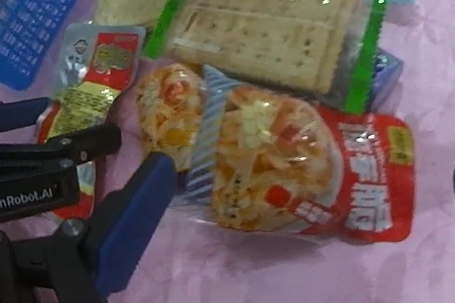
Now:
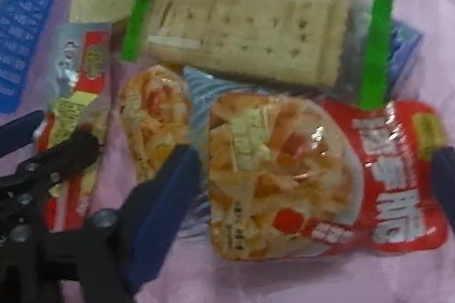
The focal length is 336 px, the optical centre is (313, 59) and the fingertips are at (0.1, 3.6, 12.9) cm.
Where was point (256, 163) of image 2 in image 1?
[258, 143]
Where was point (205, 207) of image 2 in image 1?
[206, 178]
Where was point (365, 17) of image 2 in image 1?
[356, 43]
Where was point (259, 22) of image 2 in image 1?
[272, 37]
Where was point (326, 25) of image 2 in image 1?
[326, 45]
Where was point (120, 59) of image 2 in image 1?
[142, 55]
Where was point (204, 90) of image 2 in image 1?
[221, 82]
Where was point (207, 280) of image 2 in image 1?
[199, 249]
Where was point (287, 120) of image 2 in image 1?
[286, 114]
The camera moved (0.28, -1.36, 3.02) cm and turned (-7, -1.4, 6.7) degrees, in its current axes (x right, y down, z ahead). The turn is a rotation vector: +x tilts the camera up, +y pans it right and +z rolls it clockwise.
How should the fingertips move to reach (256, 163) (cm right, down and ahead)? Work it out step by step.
Same point in image 1: (258, 143)
Lens distortion: small
With the camera's turn undone = (258, 143) rotated by (7, 1.4, -6.7) degrees = (275, 106)
Shift in y = 106 - 163 = -57 px
Pixels from centre = 106 - 59 = 47 px
Depth = (focal length × move down - pixels from centre × move ahead) / shift = (336 × (-1.36) - 47 × 3.02) / (-57) = (-456.96 - 141.94) / (-57) = -598.9 / (-57) = 10.5 cm
Right of the camera ≈ -1.9 cm
Down from the camera ≈ 3.4 cm
From the fingertips = (right, down, depth) - fingertips = (-1.9, 3.4, 10.5) - (0.1, 3.6, 12.9) = (-2.0, -0.2, -2.4) cm
Between the fingers? yes
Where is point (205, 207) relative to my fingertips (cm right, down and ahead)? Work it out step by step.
Same point in image 1: (206, 178)
Lens distortion: noticeable, but triangulation still works here
With the camera's turn undone = (206, 178) rotated by (7, 1.4, -6.7) degrees = (230, 143)
Shift in y = 143 - 207 = -64 px
Pixels from centre = 143 - 59 = 84 px
Depth = (focal length × move down - pixels from centre × move ahead) / shift = (336 × (-1.36) - 84 × 3.02) / (-64) = (-456.96 - 253.68) / (-64) = -710.64 / (-64) = 11.1 cm
Right of the camera ≈ -4.0 cm
Down from the camera ≈ 5.5 cm
From the fingertips = (right, down, depth) - fingertips = (-4.0, 5.5, 11.1) - (0.1, 3.6, 12.9) = (-4.1, 1.9, -1.8) cm
Between the fingers? maybe
